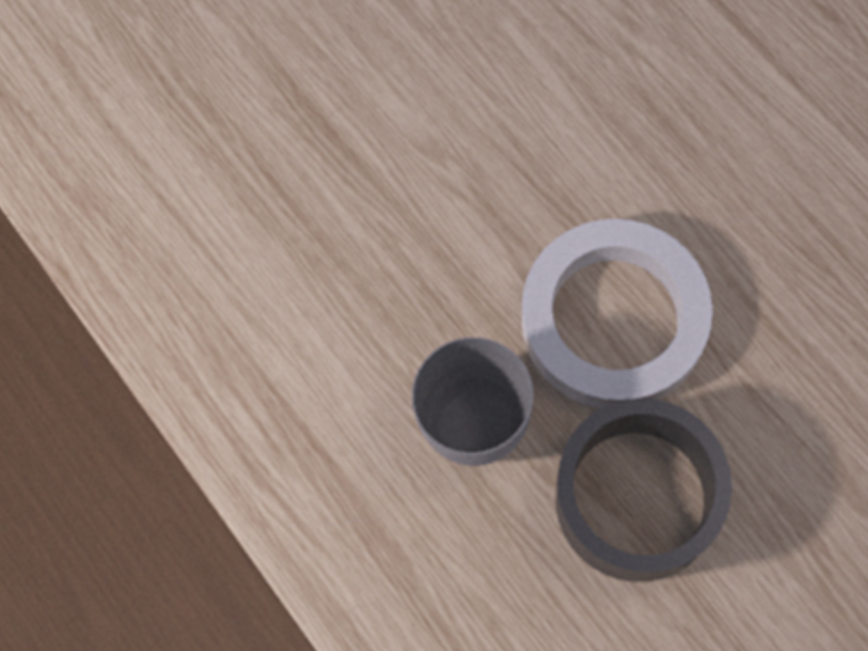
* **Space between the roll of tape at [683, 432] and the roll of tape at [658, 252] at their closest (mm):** 6
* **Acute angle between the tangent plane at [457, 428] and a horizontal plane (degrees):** 0
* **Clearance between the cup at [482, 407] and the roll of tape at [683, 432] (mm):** 23
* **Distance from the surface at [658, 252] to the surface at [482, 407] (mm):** 138
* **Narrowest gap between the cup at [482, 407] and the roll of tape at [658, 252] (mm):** 20
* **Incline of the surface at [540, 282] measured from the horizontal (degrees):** 0
